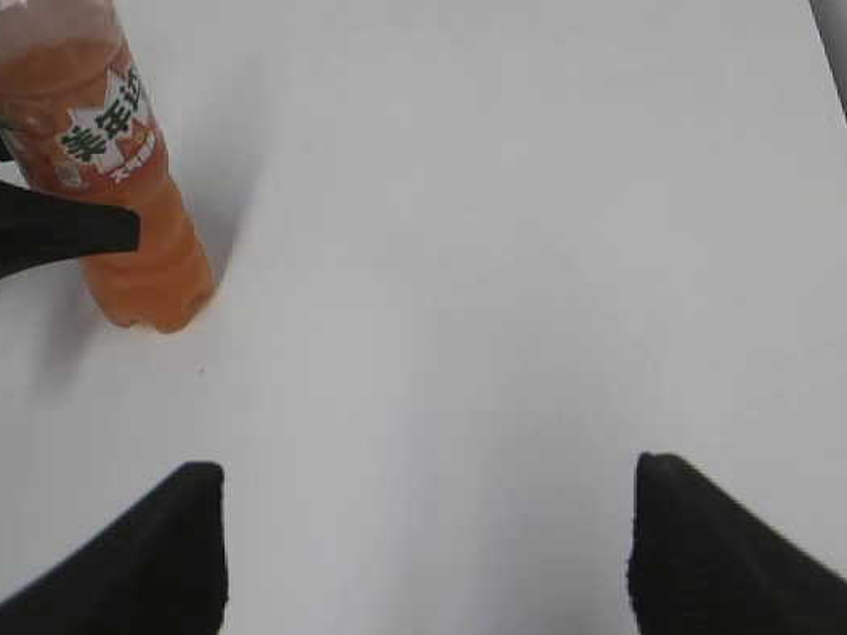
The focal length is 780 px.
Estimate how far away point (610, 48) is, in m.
0.57
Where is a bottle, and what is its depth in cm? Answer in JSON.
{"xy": [47, 63], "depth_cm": 28.4}
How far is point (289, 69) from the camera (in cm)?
54.7
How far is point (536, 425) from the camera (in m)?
0.41
